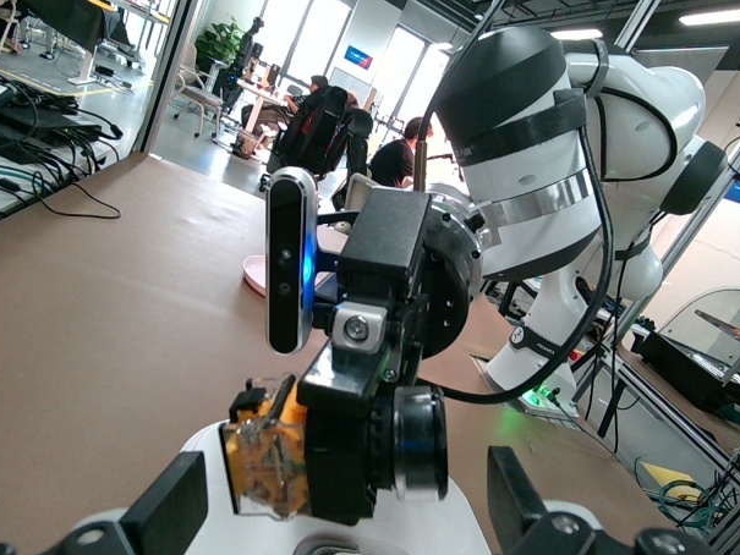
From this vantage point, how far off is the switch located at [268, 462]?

~17.5 cm

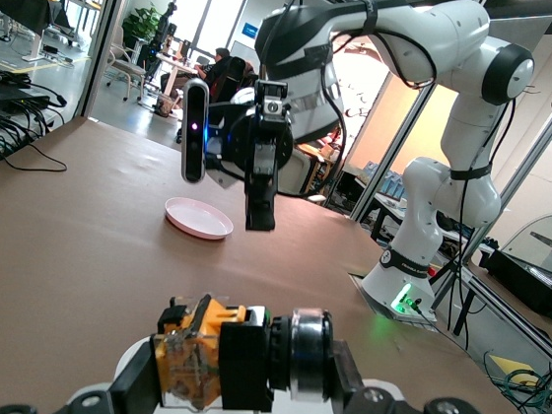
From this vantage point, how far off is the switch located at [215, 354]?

~13.9 cm

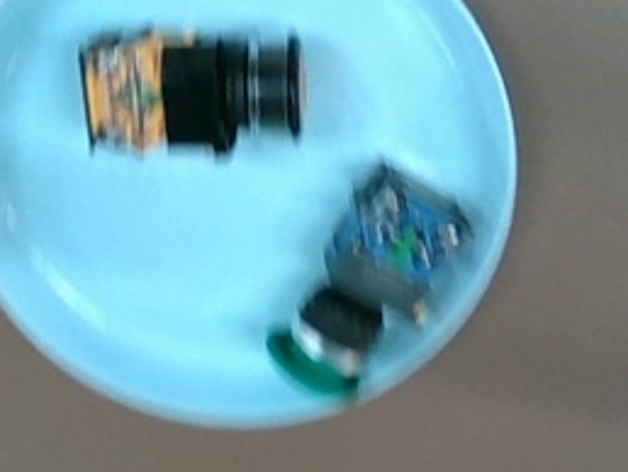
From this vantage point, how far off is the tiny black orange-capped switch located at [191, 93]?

~28.7 cm

